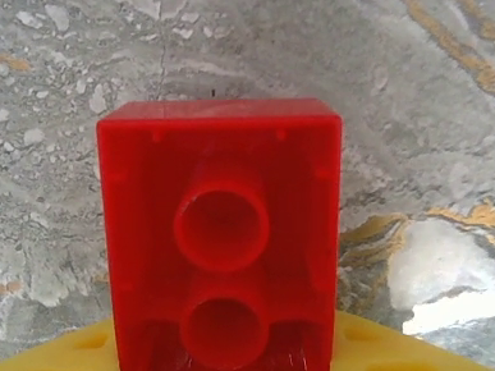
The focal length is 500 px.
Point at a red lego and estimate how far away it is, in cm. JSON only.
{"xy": [241, 220], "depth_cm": 7.0}
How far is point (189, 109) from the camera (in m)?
0.08
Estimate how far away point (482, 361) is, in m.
0.10
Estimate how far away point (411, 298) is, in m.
0.10
